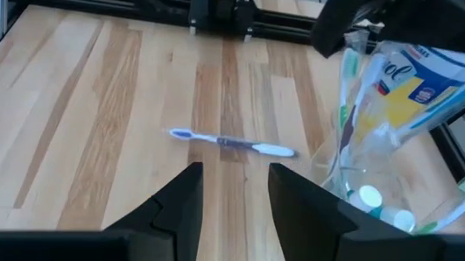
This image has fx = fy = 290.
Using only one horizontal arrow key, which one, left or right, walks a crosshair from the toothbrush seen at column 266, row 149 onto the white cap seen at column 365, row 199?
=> right
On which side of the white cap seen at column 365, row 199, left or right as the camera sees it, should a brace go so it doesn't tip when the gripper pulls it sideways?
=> left
